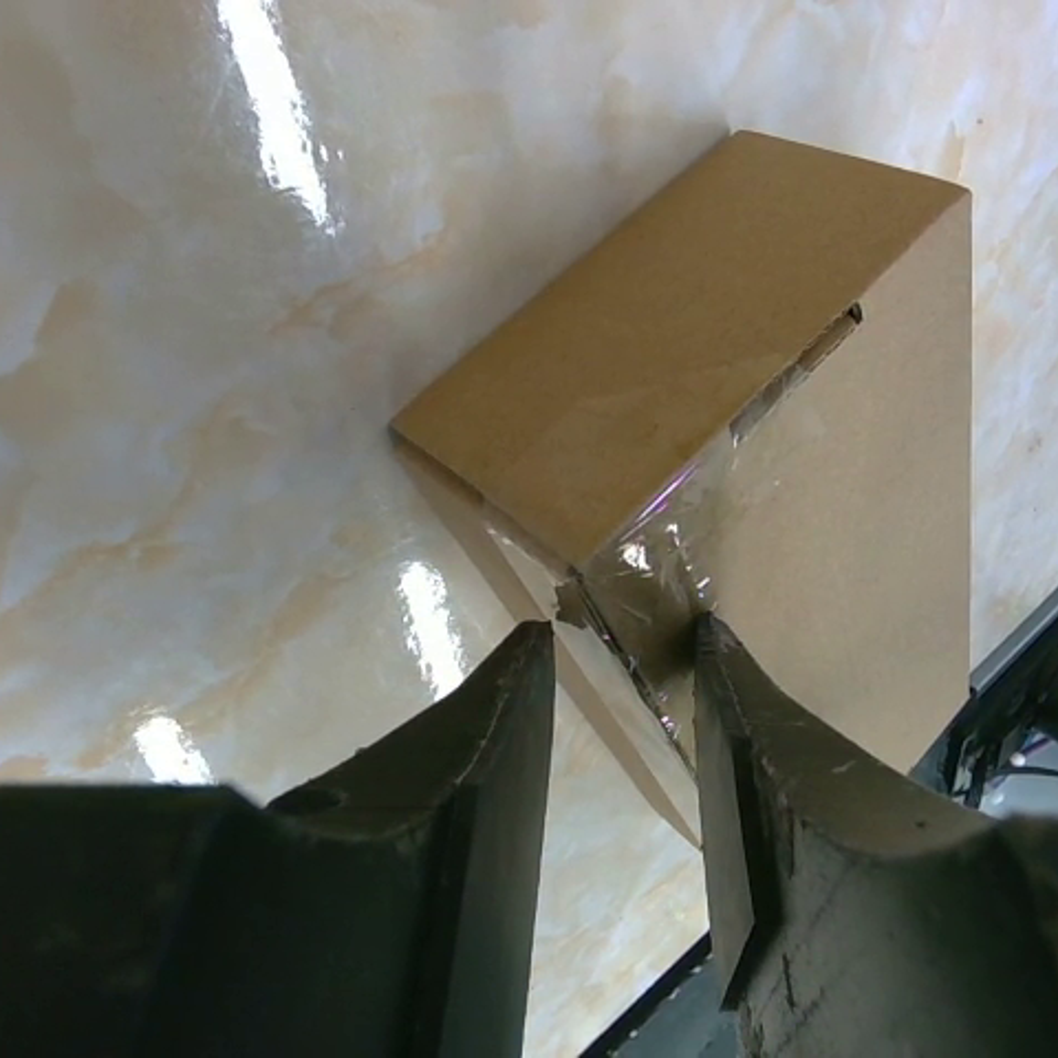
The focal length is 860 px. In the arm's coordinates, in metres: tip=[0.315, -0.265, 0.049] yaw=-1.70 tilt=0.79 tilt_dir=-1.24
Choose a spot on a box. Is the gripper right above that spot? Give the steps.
Box: at (717, 419)
Going straight down, the gripper lands at: (618, 641)
Gap right in the picture ≈ 0.008 m
Gap up in the picture ≈ 0.043 m
Picture right, in the arm's axes = (cos(yaw), sin(yaw)) = (cos(-1.70), sin(-1.70)) = (-0.129, -0.992)
Picture up, in the arm's axes = (-sin(yaw), cos(yaw)) = (0.992, -0.129)
Move = gap right × picture right + gap up × picture up = 0.008 × (-0.129, -0.992) + 0.043 × (0.992, -0.129) = (0.042, -0.013) m
New position = tip + move = (0.315, -0.265) + (0.042, -0.013) = (0.357, -0.278) m
Length of the move = √(0.042² + (-0.013)²) = 0.044 m
Lined up (within 0.02 m)? 0.044 ≥ 0.02, so no
